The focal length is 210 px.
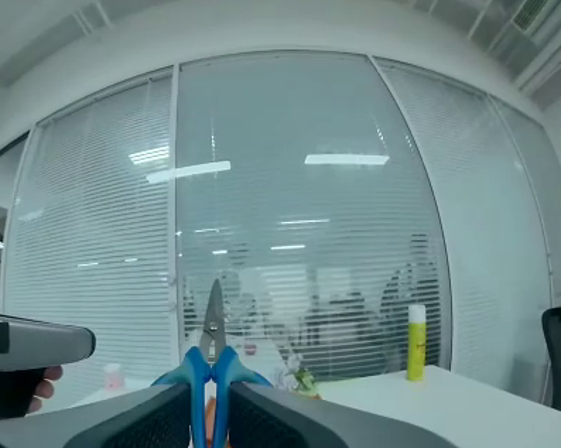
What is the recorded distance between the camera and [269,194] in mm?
805

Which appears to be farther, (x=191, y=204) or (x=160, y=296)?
(x=191, y=204)

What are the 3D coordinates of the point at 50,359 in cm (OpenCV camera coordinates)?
(-13.5, 7.6, 6.1)

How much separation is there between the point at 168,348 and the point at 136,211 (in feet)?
1.784

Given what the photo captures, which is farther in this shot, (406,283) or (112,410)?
(406,283)

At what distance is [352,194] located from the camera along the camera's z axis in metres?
0.840

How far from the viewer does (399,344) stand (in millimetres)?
686

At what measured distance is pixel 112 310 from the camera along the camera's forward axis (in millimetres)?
574

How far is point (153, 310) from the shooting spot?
0.602 meters

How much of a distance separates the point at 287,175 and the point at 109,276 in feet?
2.572

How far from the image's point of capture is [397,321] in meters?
0.711

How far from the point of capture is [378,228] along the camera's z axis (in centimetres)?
80.8

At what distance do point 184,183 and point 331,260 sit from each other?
61.3 centimetres

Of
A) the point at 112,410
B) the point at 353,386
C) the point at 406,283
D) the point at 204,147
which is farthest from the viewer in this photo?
the point at 204,147

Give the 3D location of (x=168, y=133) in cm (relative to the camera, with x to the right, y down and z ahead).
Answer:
(-45.8, -42.0, 84.8)

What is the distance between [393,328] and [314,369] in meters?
0.320

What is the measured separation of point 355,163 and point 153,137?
0.849 m

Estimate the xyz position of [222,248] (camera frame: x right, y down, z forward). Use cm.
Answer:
(-19.8, 8.0, 72.2)

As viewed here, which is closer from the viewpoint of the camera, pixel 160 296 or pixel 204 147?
pixel 160 296

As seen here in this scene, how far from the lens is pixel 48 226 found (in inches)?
25.09

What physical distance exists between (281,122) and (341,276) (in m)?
0.658

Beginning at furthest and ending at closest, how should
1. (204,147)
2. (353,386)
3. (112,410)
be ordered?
(204,147)
(353,386)
(112,410)

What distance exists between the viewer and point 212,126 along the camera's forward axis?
2.892 ft
